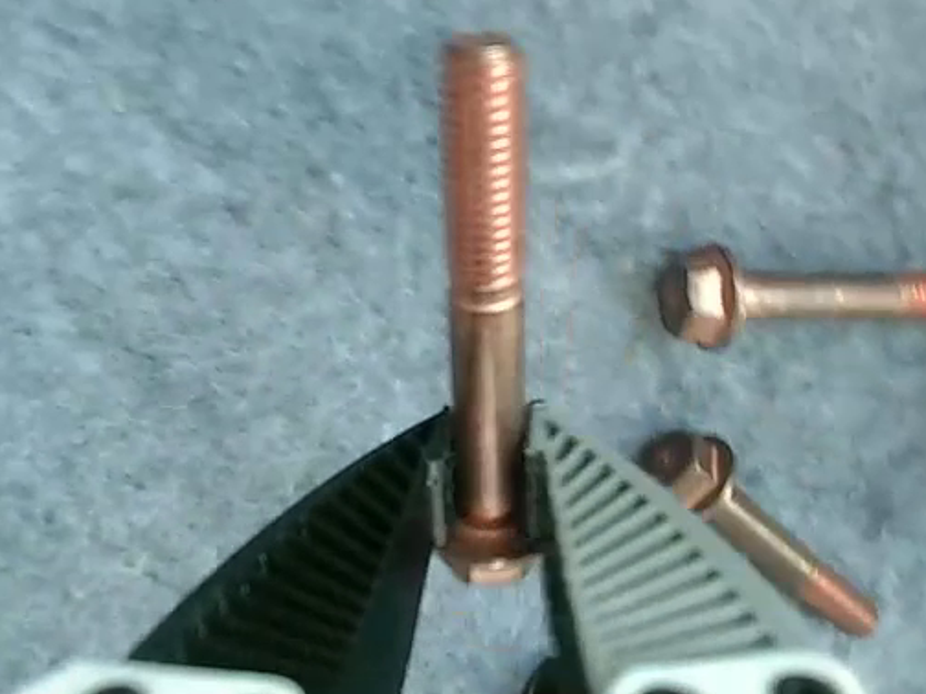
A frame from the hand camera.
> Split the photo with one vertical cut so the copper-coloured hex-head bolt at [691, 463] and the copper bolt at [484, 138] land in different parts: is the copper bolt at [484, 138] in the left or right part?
Left.
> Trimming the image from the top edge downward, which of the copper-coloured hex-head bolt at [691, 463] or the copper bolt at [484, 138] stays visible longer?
The copper-coloured hex-head bolt.
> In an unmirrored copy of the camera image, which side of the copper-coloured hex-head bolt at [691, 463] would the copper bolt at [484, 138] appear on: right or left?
Left.
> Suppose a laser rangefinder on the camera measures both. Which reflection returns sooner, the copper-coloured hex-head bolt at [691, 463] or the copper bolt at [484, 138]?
The copper bolt.
